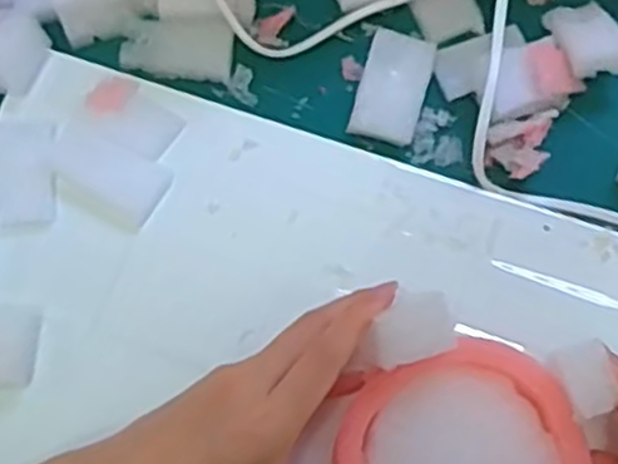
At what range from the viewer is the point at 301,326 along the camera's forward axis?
33.5 cm

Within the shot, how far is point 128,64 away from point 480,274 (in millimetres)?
208

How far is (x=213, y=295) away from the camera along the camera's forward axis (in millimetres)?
388

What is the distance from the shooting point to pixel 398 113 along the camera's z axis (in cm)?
41.1

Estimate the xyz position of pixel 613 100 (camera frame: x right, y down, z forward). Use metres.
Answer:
(0.153, -0.065, 0.419)

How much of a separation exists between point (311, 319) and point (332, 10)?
184 mm

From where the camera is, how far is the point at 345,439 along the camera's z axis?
1.071 ft

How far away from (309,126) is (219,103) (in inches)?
1.82

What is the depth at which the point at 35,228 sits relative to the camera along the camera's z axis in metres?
0.408

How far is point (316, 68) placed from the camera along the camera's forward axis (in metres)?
0.438

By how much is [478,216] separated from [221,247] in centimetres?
12.2

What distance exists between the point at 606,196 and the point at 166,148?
0.708ft

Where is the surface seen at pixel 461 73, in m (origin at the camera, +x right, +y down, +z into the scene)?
(0.077, -0.077, 0.422)

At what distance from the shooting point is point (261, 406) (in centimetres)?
31.2

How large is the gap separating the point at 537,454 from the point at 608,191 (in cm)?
14.6

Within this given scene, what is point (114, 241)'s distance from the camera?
0.402 meters

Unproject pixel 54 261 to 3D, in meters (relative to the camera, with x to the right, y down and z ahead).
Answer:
(-0.119, 0.015, 0.401)

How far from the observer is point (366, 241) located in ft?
1.290
